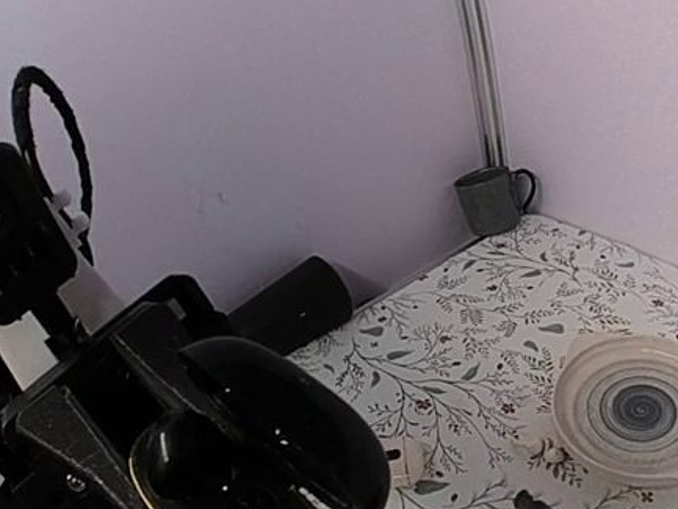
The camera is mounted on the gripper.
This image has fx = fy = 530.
Relative to the camera, point column 608, row 281 sits at a depth of six hundred thirty-nine millimetres.
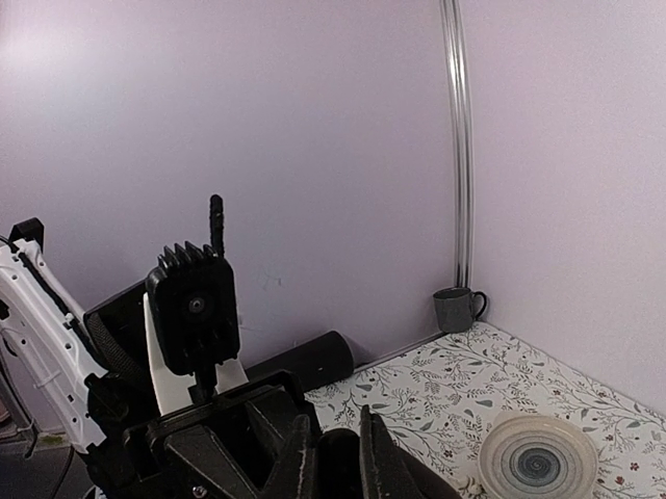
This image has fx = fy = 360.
Relative to the camera, point column 132, row 455 sits at a depth of one hundred twenty-five millimetres.
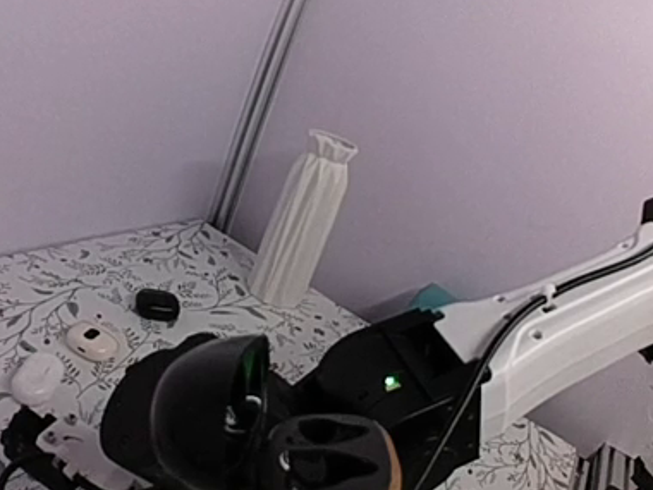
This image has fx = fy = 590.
Relative to the camera, point column 0, row 317 sits at a depth of five hundred fifty millimetres.
